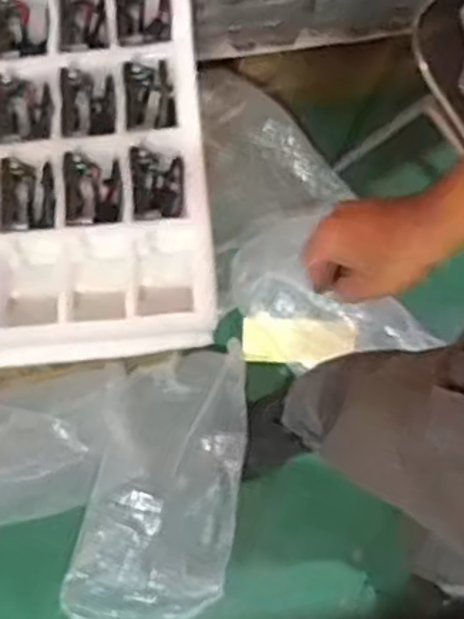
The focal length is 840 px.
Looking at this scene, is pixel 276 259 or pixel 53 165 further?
pixel 276 259

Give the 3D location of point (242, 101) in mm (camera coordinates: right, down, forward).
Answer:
(16, -356, 1441)

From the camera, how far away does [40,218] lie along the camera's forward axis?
88.3 centimetres

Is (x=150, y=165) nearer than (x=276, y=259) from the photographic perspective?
Yes

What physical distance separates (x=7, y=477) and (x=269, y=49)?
0.816 meters

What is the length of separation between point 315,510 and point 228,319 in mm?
336

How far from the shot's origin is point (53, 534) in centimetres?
140.1

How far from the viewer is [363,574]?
4.421 ft

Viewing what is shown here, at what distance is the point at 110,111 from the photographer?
89.7cm

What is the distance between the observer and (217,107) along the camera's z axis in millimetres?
1431

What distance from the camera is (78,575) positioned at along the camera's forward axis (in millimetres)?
1209

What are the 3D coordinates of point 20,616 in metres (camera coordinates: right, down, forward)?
(-0.340, 0.494, 1.324)

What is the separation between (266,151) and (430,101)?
14.91 inches

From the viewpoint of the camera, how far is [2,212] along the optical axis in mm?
824

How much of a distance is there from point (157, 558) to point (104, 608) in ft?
0.337

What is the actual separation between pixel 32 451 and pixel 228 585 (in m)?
0.365

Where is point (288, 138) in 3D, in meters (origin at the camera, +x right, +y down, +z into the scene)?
(0.095, -0.296, 1.461)

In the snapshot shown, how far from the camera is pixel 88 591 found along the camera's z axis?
1.208 m

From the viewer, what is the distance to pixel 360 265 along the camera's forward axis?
65.0cm

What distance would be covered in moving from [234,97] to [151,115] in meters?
0.592
